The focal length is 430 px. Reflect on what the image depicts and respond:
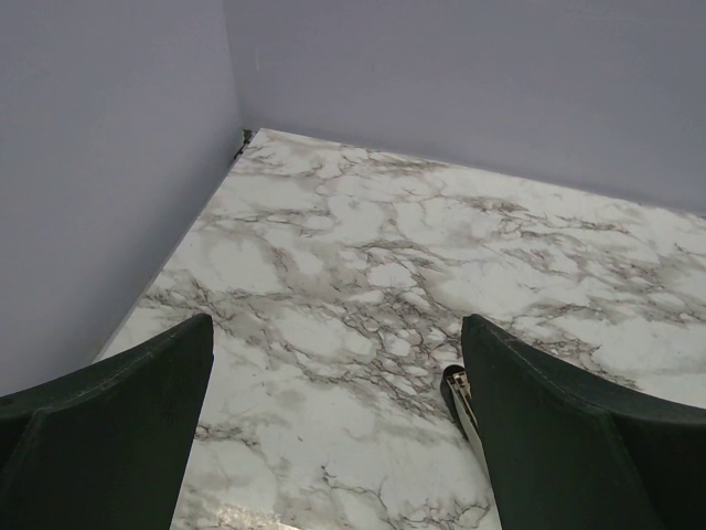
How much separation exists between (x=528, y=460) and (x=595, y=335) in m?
0.462

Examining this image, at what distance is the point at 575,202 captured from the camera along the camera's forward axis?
639mm

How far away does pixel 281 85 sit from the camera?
0.659 metres

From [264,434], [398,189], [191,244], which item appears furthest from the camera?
[398,189]

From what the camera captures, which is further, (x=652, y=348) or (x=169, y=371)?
(x=652, y=348)

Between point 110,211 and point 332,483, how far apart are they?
1.163ft

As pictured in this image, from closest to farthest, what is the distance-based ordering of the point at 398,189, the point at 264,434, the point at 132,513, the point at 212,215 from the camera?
the point at 132,513 < the point at 264,434 < the point at 212,215 < the point at 398,189

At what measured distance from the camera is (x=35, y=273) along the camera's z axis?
1.243 ft

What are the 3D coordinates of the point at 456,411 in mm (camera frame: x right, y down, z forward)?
(95, 134, 410)

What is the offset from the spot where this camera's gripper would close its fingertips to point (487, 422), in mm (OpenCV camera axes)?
(43, 24, -27)

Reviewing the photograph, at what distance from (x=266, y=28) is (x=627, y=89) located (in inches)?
19.40

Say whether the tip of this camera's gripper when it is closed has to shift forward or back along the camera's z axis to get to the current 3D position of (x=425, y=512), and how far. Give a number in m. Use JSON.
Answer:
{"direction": "forward", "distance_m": 0.213}

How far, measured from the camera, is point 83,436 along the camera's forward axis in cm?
7.7

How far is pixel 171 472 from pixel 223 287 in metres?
0.401

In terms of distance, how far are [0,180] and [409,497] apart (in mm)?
419

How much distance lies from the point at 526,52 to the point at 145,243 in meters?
0.537

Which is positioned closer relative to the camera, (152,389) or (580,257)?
(152,389)

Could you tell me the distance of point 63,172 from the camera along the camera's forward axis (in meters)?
0.387

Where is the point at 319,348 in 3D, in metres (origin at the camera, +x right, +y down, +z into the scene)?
(-0.039, 0.082, 0.456)

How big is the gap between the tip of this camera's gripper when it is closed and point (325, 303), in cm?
34.7

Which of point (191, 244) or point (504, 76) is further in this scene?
point (504, 76)

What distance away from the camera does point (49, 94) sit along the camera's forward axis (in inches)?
14.11

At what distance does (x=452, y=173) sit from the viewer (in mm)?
664

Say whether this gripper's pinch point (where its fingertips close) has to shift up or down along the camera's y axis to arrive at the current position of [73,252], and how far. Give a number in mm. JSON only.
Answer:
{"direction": "up", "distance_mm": 36}

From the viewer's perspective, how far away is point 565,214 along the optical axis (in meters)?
0.621

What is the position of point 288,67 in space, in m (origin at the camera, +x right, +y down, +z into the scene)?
(-0.100, -0.300, 0.637)

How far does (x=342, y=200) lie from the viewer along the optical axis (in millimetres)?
610
